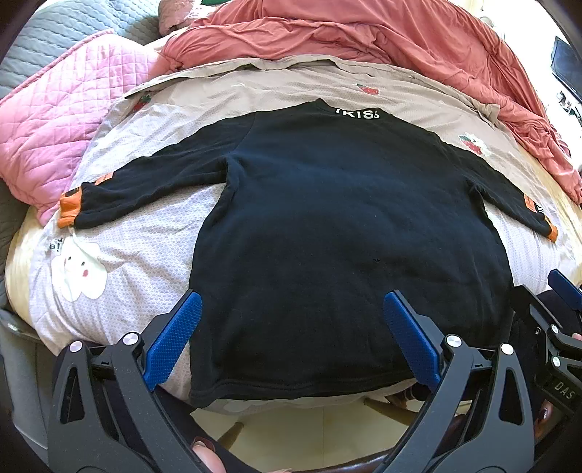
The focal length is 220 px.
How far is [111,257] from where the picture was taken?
0.694ft

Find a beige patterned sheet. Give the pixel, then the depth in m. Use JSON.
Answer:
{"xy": [146, 255], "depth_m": 0.216}

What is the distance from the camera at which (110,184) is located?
27.1 centimetres

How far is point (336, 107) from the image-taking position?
1.282 ft

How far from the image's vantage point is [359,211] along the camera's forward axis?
0.25m

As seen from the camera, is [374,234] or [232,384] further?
[374,234]

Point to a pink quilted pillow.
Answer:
(55, 127)

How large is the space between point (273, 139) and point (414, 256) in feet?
0.83

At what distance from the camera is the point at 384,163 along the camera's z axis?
30.5 centimetres

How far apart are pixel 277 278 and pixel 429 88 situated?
27.26 inches

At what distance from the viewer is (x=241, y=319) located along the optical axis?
18.5 centimetres

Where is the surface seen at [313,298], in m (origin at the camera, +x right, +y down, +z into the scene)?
(0.021, 0.060, 0.197)

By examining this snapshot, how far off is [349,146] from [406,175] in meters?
0.10

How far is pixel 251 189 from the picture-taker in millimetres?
260

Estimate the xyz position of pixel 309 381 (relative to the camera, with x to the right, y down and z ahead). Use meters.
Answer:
(0.018, 0.133, 0.169)

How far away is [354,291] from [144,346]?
181mm

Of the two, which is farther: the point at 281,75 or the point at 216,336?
the point at 281,75

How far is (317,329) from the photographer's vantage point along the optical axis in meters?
0.18

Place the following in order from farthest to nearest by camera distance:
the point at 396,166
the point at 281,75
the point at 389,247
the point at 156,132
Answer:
1. the point at 281,75
2. the point at 156,132
3. the point at 396,166
4. the point at 389,247
